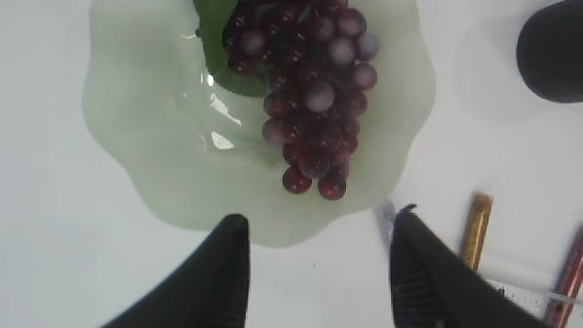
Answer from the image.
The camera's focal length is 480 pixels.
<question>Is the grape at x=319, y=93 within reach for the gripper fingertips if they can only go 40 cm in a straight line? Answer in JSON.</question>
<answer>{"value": true}</answer>
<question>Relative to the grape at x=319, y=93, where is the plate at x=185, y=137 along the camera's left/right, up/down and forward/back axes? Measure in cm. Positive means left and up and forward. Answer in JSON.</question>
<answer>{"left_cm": 9.2, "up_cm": -2.7, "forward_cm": 6.3}</answer>
